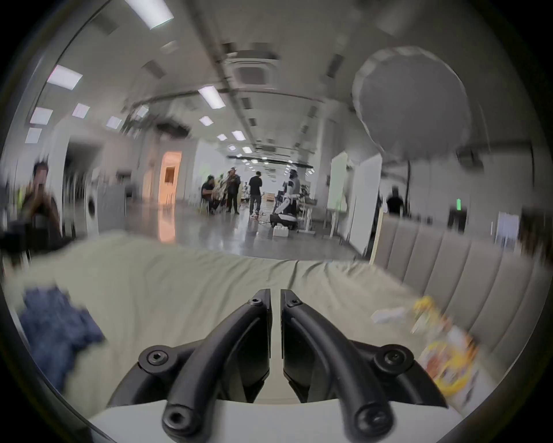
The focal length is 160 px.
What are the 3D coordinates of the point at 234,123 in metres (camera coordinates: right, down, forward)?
(-1.916, -4.418, 6.338)

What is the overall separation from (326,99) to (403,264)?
4137mm

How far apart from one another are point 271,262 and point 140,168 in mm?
7914

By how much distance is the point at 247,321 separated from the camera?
71mm

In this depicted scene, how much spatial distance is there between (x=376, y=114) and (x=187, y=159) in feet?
24.163

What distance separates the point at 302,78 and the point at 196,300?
18.001 ft

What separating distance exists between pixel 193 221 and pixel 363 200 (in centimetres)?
430.0

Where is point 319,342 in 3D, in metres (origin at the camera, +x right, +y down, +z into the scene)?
(0.018, 0.051, 0.056)

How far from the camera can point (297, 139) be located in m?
6.797

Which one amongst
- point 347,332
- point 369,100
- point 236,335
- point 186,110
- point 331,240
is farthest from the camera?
point 186,110

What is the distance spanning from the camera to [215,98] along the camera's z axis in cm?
361.0

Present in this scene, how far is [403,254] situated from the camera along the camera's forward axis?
2.247 ft

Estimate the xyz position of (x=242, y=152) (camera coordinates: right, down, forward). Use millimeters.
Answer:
(-1488, -3019, 6654)

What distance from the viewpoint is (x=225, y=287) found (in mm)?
613

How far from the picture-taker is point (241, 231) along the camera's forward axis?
12.212ft

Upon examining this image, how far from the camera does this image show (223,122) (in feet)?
20.438

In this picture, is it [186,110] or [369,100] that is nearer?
[369,100]

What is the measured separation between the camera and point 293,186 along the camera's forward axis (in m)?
4.082

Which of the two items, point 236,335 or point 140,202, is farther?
point 140,202

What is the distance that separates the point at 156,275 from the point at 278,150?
7086 mm

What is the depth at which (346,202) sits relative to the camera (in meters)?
3.600

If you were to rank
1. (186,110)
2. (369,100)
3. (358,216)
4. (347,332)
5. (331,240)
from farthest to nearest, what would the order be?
(186,110) → (331,240) → (358,216) → (369,100) → (347,332)
